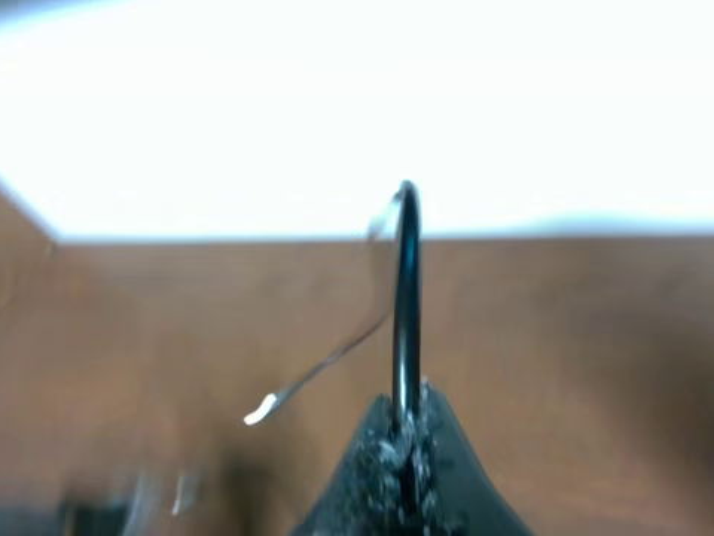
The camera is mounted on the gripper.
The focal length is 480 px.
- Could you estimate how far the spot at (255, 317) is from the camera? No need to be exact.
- 65 cm
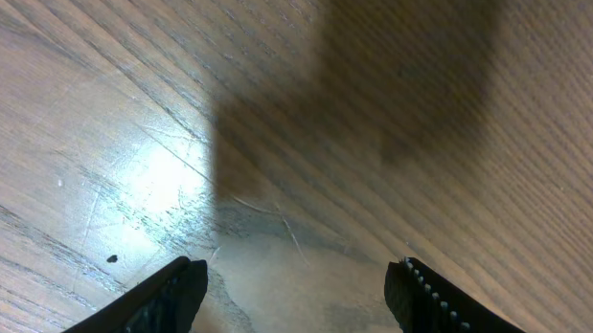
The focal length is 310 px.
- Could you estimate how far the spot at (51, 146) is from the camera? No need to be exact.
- 12 cm
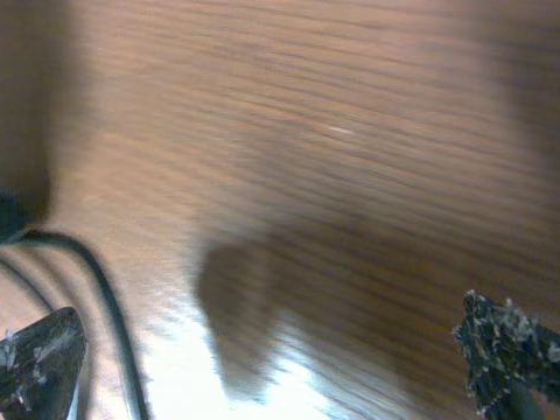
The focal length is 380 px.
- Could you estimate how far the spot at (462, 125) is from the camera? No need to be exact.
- 12 cm
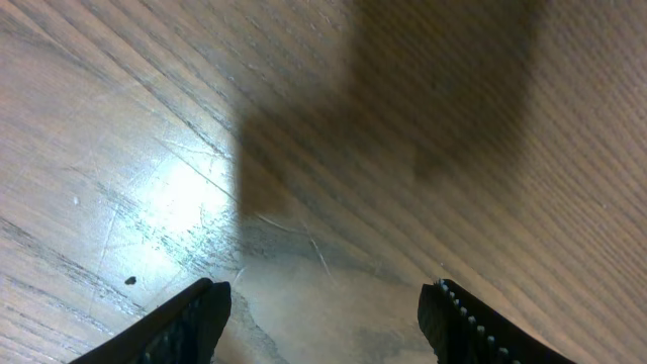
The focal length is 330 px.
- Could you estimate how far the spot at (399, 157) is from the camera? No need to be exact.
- 13 cm
